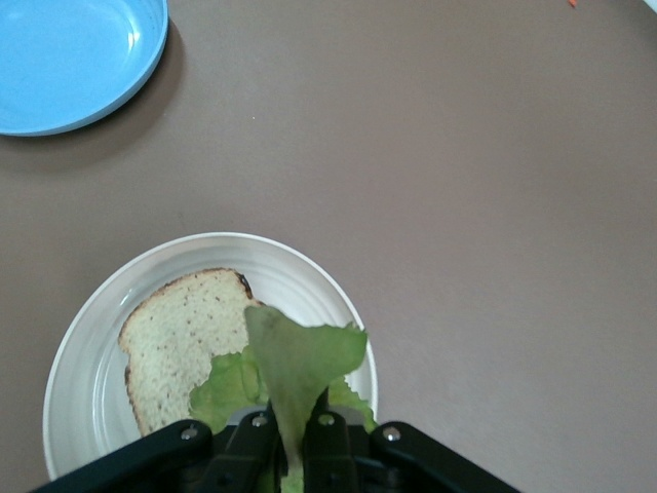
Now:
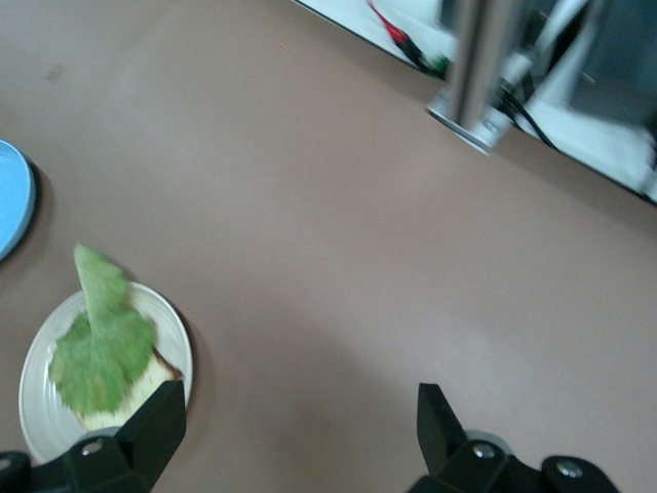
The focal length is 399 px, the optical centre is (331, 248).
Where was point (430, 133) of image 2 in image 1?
out of view
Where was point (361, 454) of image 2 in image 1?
out of view
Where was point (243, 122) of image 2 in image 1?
[499, 85]
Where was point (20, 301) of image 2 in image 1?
[85, 204]
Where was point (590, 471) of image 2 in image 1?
on the gripper
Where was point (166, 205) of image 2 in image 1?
[360, 153]
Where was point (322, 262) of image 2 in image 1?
[583, 329]
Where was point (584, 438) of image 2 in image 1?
out of view
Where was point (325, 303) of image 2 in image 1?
[579, 393]
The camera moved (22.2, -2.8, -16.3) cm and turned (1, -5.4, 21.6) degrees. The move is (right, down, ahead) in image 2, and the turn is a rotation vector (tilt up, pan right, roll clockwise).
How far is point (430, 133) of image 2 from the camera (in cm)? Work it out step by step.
In image 1: out of view, so can't triangulate
Depth by eye ≈ 44.0 cm
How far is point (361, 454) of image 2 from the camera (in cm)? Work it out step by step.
In image 1: out of view, so can't triangulate
Depth by eye ≈ 36.4 cm
